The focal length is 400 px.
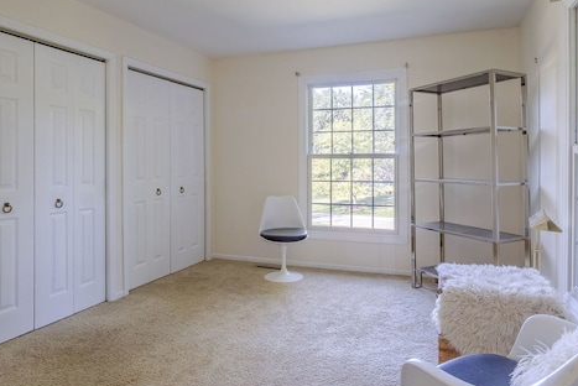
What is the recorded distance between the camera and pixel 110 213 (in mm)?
3488

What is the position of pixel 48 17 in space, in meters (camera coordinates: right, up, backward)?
(-1.75, 1.28, -2.89)

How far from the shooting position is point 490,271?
89.2 inches

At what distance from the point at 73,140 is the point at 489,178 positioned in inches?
145

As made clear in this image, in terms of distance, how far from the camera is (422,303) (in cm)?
337

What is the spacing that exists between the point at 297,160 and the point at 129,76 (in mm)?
1929

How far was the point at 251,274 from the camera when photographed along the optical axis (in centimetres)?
431

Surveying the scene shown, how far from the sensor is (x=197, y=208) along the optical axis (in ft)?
15.6

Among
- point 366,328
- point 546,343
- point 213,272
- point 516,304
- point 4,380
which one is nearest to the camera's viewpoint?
point 546,343

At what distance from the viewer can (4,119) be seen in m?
2.66

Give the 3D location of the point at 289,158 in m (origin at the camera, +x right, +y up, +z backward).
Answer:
(0.00, 0.40, -4.56)

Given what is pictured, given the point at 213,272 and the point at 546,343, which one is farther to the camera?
the point at 213,272

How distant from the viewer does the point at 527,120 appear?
326 cm

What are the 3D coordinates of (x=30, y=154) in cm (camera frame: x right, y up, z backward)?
(-182, 28, -284)

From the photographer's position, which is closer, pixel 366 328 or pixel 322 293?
pixel 366 328

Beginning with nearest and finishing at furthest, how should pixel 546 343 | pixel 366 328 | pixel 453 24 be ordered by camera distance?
1. pixel 546 343
2. pixel 366 328
3. pixel 453 24

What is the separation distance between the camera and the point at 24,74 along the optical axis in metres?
2.77

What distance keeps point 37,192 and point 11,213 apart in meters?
0.22

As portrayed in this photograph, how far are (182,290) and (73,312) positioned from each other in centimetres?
91

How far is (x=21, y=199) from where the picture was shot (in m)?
2.81

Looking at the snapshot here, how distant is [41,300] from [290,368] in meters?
1.92

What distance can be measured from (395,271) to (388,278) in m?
0.19
